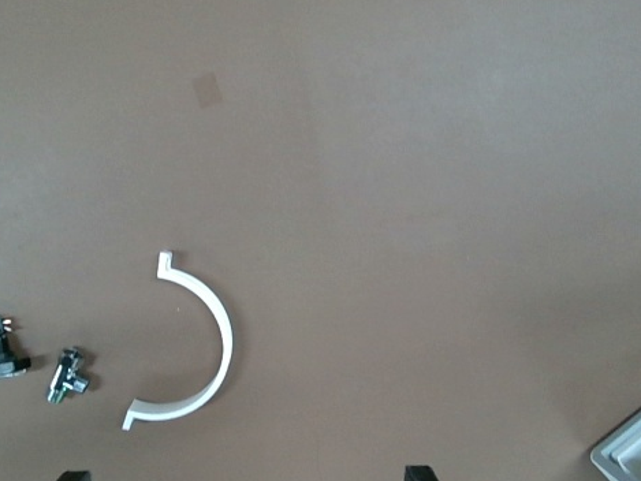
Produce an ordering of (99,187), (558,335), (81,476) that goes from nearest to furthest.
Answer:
(81,476) < (99,187) < (558,335)

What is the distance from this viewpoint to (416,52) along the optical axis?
542mm

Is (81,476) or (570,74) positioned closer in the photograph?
(81,476)

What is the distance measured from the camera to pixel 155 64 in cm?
52.8

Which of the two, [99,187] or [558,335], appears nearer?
[99,187]

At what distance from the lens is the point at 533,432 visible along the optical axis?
0.580 meters

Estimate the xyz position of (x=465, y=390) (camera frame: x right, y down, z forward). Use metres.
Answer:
(0.156, 0.162, 0.571)

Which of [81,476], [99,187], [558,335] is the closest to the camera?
[81,476]

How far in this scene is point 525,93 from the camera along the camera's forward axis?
552mm

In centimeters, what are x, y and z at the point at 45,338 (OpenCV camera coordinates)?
(-29.5, 10.4, 54.1)

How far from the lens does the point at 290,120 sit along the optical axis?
0.540 m

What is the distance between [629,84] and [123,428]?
0.633m

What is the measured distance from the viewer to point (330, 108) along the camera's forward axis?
0.541m

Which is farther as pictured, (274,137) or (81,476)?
(274,137)

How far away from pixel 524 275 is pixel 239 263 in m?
0.297

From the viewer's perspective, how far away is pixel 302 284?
552 mm

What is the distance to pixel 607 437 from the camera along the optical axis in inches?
22.92

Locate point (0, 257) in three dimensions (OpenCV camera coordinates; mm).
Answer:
(-336, 17, 532)

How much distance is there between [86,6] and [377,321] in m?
0.430

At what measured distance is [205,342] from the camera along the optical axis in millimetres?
551

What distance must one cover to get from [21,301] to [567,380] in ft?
1.943

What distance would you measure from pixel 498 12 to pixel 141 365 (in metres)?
0.509

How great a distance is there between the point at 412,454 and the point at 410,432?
2.6cm
